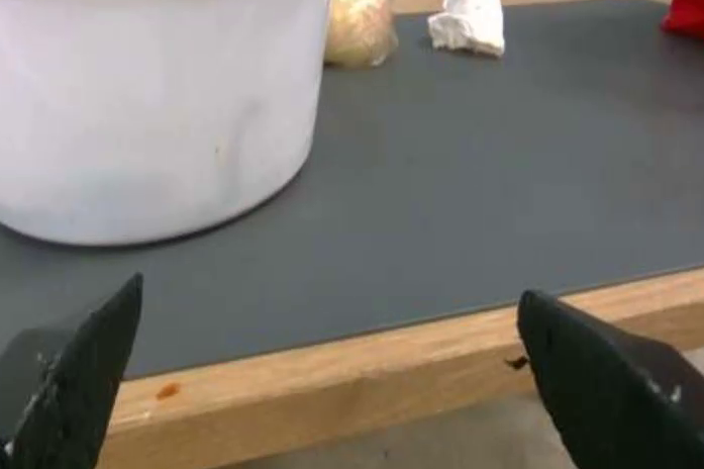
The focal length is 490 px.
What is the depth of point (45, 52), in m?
0.164
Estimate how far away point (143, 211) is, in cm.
20.7
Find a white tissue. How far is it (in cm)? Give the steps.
Location: (468, 22)
Edge pixels: (440, 11), (502, 11)
Span in pixels = 502 − 440 = 62 px
Actual span ≈ 5.3 cm
Distance = focal length × actual span / span in pixels = 490 × 5.3 / 62 = 41.9 cm
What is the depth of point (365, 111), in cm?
32.5
